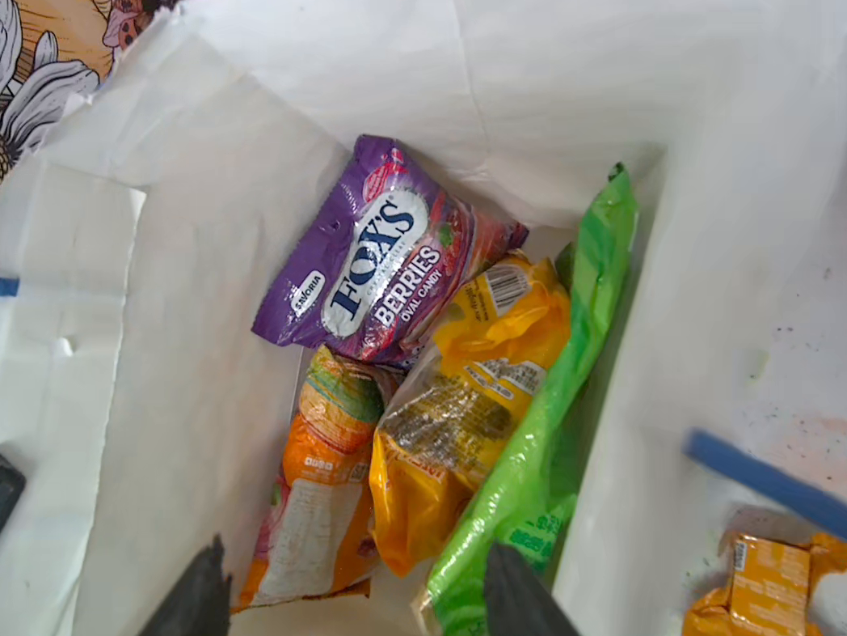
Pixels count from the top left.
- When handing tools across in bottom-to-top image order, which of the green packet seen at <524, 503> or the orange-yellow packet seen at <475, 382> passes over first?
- The green packet.
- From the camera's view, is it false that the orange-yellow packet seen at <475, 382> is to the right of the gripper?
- No.
